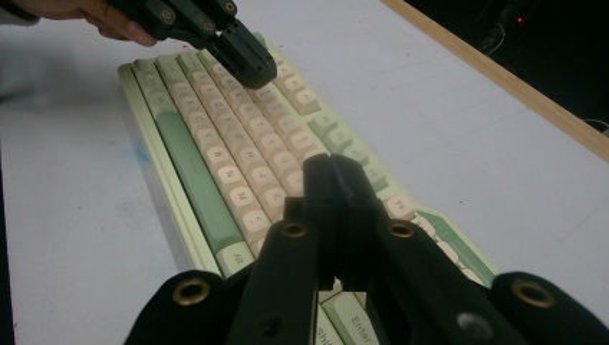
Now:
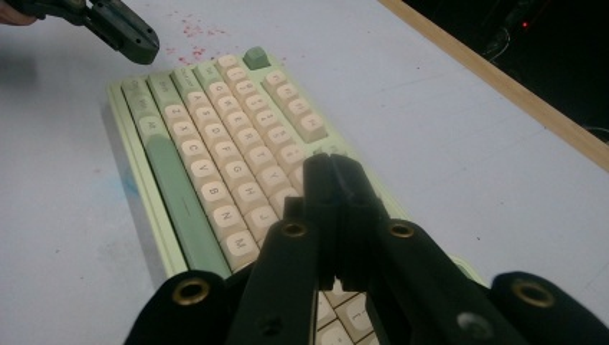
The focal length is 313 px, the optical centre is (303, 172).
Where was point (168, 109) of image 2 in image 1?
[175, 87]
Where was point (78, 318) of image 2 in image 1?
[101, 261]
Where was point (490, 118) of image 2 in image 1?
[475, 99]
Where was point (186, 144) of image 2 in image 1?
[192, 115]
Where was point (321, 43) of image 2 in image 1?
[315, 32]
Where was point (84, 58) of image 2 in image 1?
[95, 45]
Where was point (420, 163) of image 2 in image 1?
[407, 137]
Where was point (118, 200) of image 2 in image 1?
[132, 167]
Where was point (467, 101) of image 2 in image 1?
[454, 84]
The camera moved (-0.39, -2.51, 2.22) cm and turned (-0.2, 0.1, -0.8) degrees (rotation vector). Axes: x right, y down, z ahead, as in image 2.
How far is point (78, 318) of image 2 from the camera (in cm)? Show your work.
In image 1: (101, 261)
Lens distortion: small
Corrected for the turn = (101, 261) rotated by (0.2, -0.1, 0.8) degrees = (99, 257)
Shift in y = 257 - 318 = -61 px
Pixels from centre = 257 - 172 = 85 px
Depth = (focal length * move down - pixels from centre * move ahead) / shift = (313 * (-2.51) - 85 * 2.22) / (-61) = (-785.63 - 188.7) / (-61) = -974.33 / (-61) = 16.0 cm
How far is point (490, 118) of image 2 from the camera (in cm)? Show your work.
In image 1: (475, 99)
Lens distortion: small
Corrected for the turn = (475, 99) rotated by (0.2, -0.1, 0.8) degrees = (475, 100)
Shift in y = 100 - 118 = -18 px
Pixels from centre = 100 - 172 = -72 px
Depth = (focal length * move down - pixels from centre * move ahead) / shift = (313 * (-2.51) - (-72) * 2.22) / (-18) = (-785.63 - (-159.84)) / (-18) = -625.79 / (-18) = 34.8 cm
